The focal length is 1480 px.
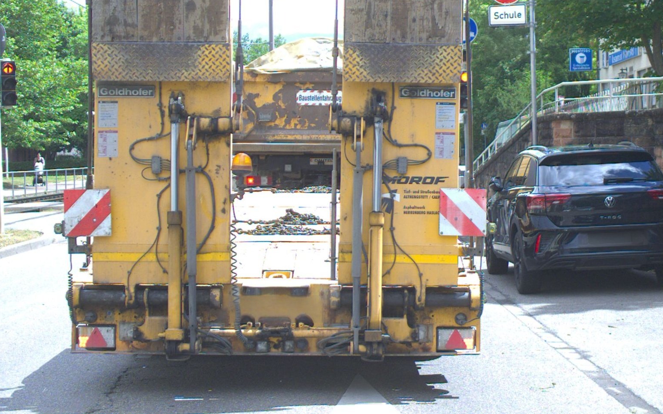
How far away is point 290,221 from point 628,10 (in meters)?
13.1

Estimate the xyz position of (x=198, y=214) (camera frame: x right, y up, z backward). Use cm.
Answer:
(-80, -5, -886)

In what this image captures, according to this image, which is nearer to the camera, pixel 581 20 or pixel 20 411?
pixel 20 411

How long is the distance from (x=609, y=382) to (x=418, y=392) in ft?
4.63

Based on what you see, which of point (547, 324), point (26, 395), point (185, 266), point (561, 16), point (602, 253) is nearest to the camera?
point (185, 266)

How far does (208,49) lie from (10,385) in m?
2.53

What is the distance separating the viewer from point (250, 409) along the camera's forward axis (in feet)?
29.0

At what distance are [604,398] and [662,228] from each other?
624 cm

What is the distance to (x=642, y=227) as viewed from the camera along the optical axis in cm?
1507

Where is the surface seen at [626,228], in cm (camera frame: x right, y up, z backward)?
(302, -22, -1512)

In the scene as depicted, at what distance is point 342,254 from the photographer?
32.8ft

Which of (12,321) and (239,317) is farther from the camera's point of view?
(12,321)

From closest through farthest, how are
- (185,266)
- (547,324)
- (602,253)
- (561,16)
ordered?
1. (185,266)
2. (547,324)
3. (602,253)
4. (561,16)

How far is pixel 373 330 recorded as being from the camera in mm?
8957

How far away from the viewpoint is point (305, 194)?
17.3 m

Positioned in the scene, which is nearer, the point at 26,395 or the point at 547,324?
the point at 26,395

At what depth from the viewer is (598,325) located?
13.0 metres

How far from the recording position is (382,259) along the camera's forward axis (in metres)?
8.88

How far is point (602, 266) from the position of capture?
15.1 metres

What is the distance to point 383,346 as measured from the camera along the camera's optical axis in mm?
8814

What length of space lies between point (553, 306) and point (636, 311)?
1067mm

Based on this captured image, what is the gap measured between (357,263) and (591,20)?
17660 millimetres

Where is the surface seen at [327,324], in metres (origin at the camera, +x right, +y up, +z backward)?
(-0.03, -0.73, -9.29)
